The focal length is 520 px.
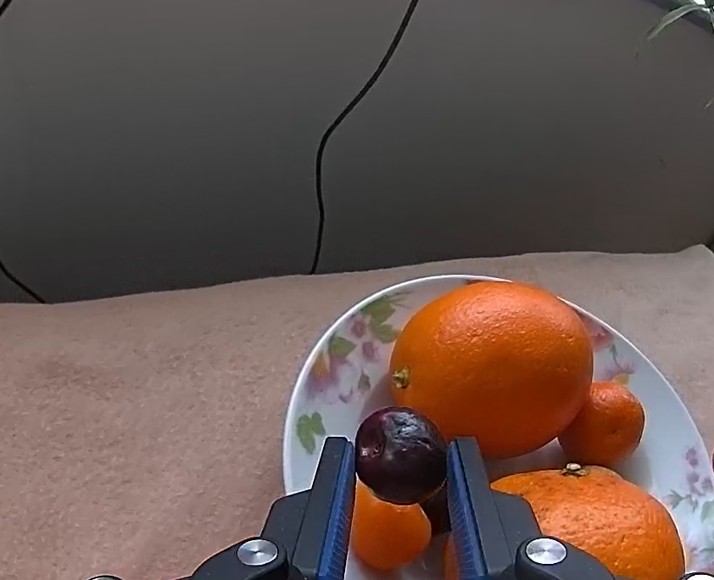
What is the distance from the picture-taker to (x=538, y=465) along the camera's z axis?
0.197 metres

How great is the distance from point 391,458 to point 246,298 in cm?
13.7

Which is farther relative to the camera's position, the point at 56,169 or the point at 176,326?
the point at 56,169

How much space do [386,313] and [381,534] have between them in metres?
0.092

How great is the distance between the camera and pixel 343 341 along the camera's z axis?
18.9cm

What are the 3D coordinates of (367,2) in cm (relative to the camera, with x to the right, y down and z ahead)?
(0.3, -18.2, 29.4)

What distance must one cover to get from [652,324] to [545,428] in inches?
7.04

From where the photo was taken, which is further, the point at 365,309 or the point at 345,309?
the point at 345,309

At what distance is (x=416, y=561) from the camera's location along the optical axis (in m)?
0.151

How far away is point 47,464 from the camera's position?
155mm

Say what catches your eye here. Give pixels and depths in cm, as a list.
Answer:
- white floral china plate [316, 387]: 17.3 cm
- small mandarin [389, 532]: 13.5 cm
- small dark purple plum-like fruit [401, 454]: 11.5 cm

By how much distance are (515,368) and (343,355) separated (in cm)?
6.3

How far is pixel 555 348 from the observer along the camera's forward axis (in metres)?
0.162

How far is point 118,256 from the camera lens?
0.360 metres

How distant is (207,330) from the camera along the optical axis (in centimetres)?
21.6

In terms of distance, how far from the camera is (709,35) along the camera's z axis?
1.285ft

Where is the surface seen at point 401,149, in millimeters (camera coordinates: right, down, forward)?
(33, -108, 389)

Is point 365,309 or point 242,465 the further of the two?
point 365,309
